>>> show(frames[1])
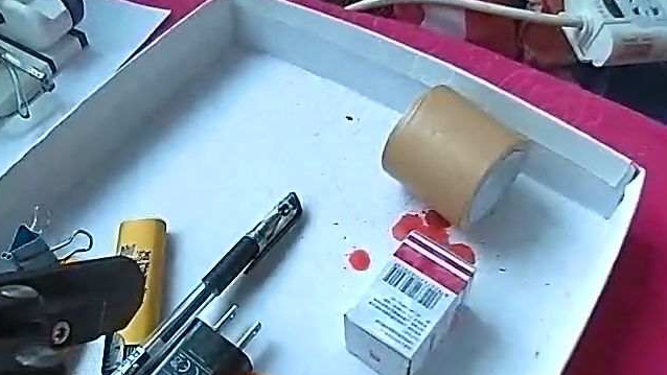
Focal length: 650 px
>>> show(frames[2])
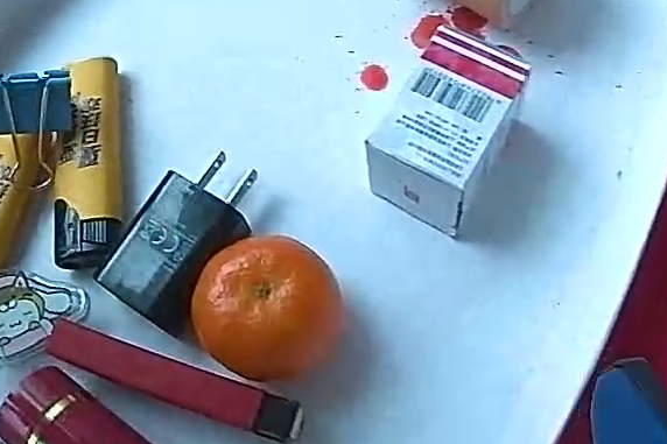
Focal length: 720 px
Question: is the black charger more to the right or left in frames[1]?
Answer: left

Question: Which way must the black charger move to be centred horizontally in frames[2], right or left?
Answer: right

